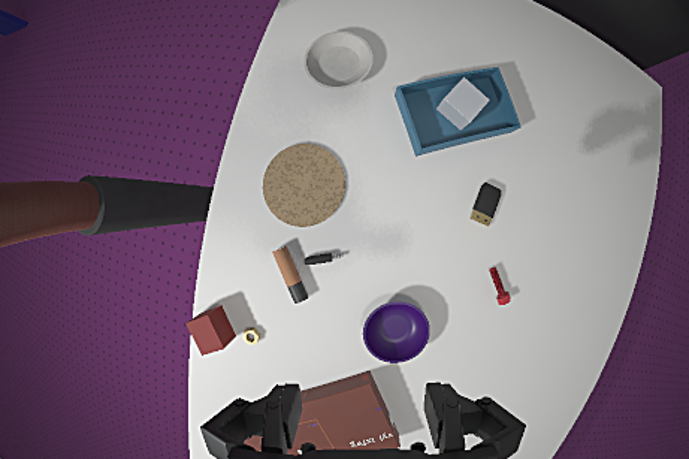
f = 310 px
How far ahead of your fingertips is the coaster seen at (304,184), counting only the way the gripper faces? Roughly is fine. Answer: About 23 cm, forward only.
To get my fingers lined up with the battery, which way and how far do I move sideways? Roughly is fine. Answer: About 8 cm left.
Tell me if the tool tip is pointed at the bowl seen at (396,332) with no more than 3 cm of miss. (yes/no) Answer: no
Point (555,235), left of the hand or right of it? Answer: Right!
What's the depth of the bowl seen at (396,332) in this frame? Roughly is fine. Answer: About 37 cm.
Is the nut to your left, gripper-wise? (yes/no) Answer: yes
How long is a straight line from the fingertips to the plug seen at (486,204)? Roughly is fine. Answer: 28 cm from the fingertips.
